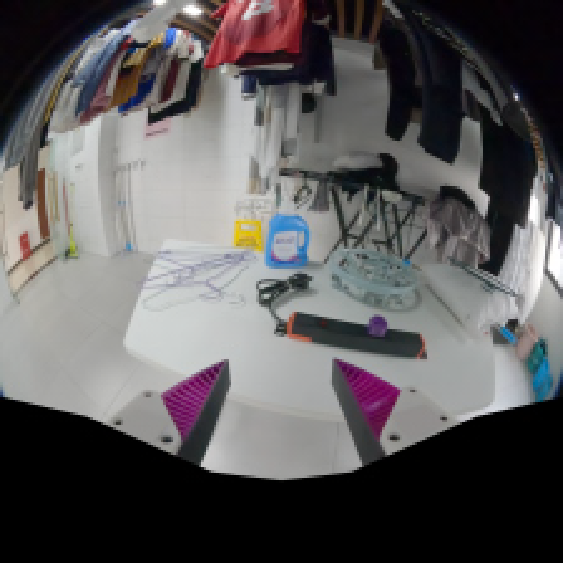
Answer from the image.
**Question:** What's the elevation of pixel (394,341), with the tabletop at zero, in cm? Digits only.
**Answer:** 4.1

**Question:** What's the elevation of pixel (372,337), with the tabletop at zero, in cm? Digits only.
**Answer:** 4.1

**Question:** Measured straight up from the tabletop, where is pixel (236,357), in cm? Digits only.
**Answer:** 0.0

